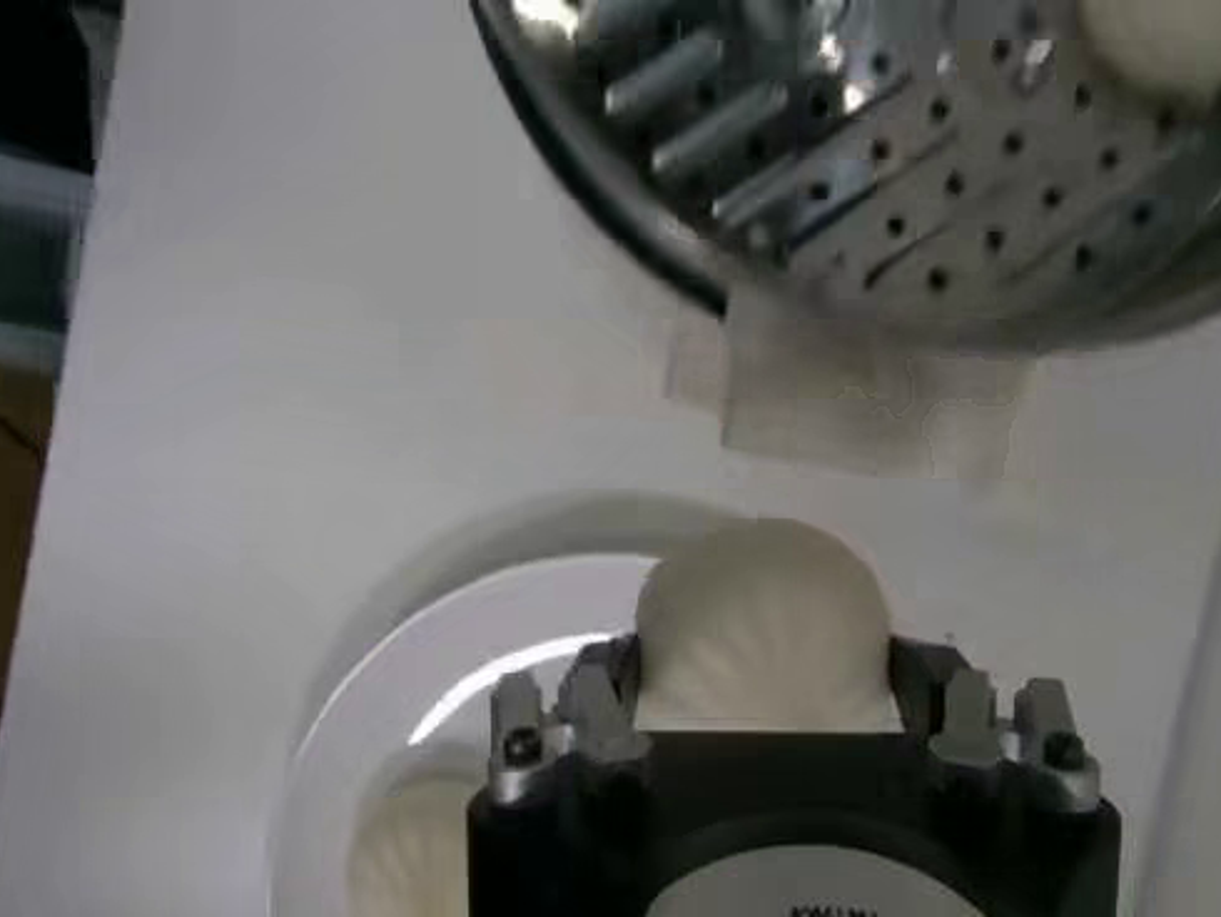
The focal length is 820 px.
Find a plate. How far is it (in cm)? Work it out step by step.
Position in the image: (399, 726)
Edge pixels: (269, 875), (582, 557)
Span in the image = √((582 - 269)² + (875 - 557)²) = 446 px
Real span ≈ 21.0 cm
Depth = focal length · real span / span in the image = 820 · 21.0 / 446 = 38.6 cm
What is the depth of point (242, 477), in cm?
39.1
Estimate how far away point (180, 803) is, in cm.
39.8
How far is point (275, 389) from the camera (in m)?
0.390
